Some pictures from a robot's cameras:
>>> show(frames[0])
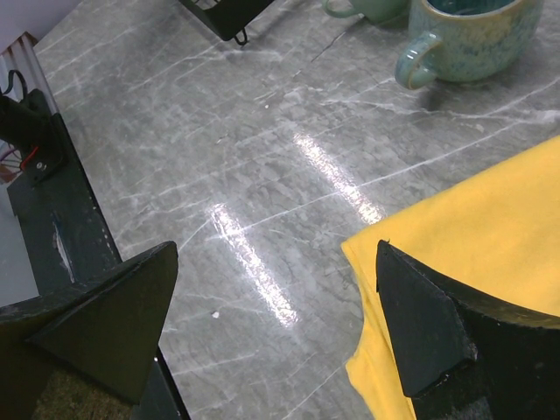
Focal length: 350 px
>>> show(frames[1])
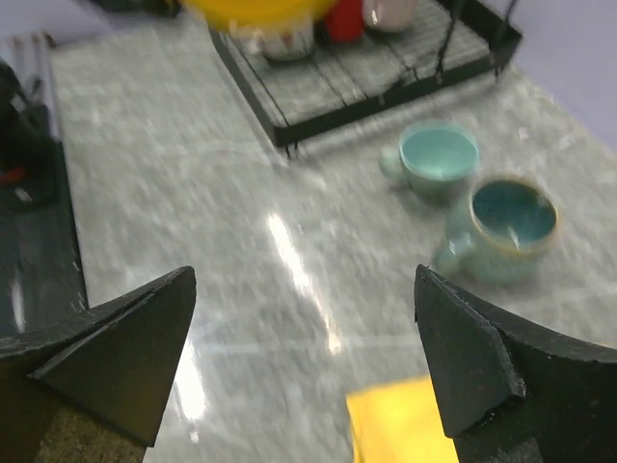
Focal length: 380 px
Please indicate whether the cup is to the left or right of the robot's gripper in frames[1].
Right.

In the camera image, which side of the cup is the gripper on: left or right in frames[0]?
Left.

